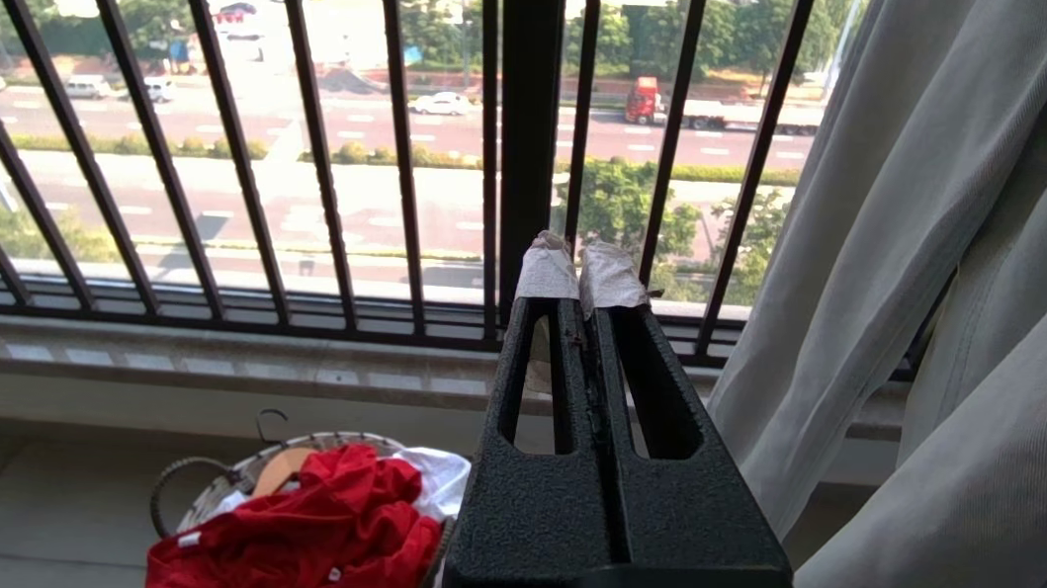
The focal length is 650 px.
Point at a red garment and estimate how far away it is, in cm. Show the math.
Pixel: (345, 525)
Edge pixels: (189, 530), (439, 533)
Size in pixels = √((439 − 189)² + (533 − 530)²) = 250 px
Physical size ≈ 27.6 cm
Depth = focal length × physical size / size in pixels = 650 × 27.6 / 250 = 71.8 cm
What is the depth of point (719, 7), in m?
0.813
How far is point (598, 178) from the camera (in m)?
1.002
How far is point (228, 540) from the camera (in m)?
0.703
